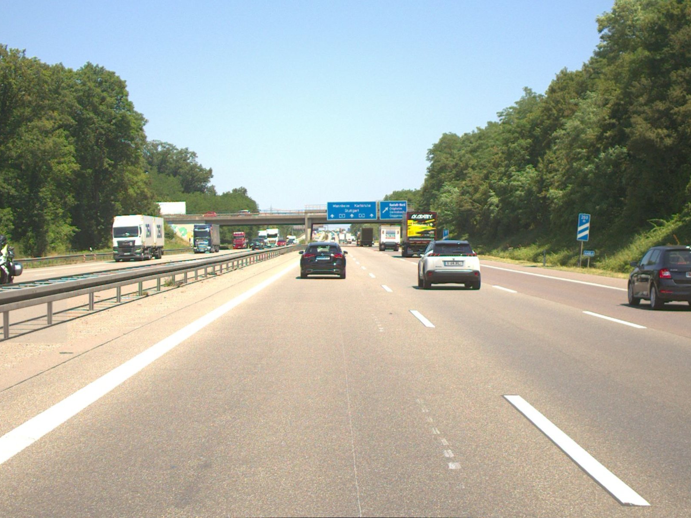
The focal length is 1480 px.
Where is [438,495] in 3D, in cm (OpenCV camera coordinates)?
(56, 142, 891)

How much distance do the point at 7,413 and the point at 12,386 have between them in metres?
2.15

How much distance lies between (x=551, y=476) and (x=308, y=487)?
66.3 inches

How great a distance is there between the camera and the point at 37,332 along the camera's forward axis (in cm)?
2362

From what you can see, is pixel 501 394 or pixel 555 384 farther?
pixel 555 384

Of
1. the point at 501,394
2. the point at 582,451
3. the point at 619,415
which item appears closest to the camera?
the point at 582,451

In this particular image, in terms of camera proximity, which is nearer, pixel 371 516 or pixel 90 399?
pixel 371 516

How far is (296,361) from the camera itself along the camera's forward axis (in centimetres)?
1815

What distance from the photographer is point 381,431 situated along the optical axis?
11766 millimetres

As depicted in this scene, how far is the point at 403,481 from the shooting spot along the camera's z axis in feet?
30.6

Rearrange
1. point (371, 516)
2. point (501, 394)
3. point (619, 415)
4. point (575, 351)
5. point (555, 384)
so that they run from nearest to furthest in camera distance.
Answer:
point (371, 516) < point (619, 415) < point (501, 394) < point (555, 384) < point (575, 351)

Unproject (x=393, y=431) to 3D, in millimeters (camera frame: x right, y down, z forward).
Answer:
(379, 1362, 11745)

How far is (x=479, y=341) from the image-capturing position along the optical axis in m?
22.2

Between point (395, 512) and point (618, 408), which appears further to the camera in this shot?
point (618, 408)

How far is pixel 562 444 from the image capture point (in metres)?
11.1

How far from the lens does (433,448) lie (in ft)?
35.3

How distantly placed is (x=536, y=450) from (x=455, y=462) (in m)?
0.87

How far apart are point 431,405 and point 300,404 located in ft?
3.98

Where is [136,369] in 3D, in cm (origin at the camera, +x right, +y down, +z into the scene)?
(-241, 127, 1706)

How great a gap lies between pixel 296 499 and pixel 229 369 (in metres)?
8.53

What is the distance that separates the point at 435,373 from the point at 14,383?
473 cm

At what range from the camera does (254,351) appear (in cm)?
1975

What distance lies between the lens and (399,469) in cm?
986
